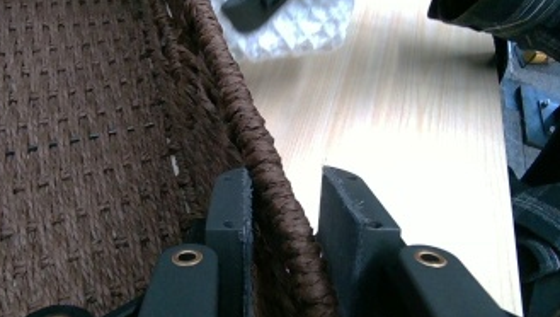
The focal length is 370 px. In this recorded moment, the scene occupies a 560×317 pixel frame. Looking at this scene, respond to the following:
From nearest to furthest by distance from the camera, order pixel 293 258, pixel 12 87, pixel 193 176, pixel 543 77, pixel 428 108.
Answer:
pixel 293 258
pixel 193 176
pixel 12 87
pixel 428 108
pixel 543 77

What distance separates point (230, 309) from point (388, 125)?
0.244 meters

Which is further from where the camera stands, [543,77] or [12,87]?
[543,77]

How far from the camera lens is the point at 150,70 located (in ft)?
0.852

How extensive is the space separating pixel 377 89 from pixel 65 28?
9.79 inches

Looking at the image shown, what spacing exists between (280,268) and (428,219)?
18.3 cm

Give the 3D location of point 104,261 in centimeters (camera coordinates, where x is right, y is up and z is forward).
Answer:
(-9.4, -5.5, 18.9)

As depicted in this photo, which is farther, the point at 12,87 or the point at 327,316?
the point at 12,87

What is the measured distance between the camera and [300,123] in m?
0.280

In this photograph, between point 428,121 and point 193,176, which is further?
point 428,121

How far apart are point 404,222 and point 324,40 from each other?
4.94 inches

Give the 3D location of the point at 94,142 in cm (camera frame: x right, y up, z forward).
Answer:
(-11.7, 1.0, 22.5)

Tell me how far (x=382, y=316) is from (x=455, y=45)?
1.184 ft

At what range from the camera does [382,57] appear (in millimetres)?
344

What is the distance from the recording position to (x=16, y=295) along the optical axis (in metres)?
0.170

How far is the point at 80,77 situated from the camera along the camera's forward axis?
24.9 centimetres

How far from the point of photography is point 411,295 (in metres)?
0.064

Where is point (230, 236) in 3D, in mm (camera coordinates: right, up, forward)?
(-10, -16, 74)

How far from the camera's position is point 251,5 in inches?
7.66

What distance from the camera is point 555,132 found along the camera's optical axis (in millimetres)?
458

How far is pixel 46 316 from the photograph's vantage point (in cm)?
5.6

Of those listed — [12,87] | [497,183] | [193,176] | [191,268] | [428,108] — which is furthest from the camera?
[428,108]

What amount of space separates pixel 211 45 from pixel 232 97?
0.130 feet
